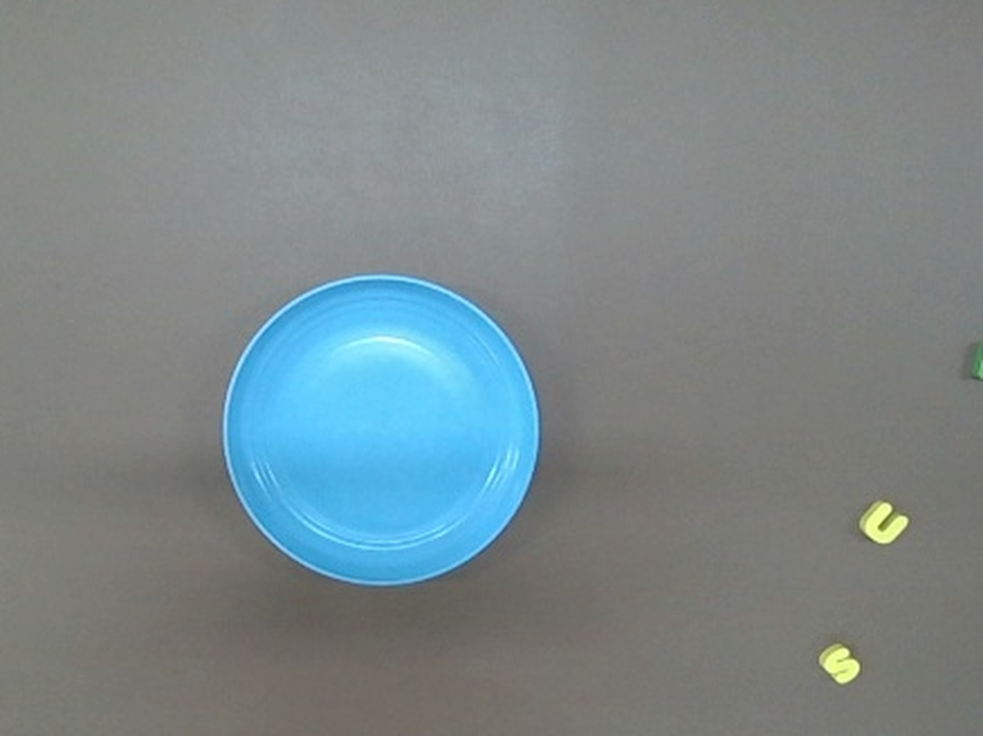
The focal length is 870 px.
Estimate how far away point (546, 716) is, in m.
0.607
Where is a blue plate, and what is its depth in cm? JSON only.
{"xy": [378, 420], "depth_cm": 56.3}
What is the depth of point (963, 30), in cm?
51.1
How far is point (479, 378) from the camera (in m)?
0.554
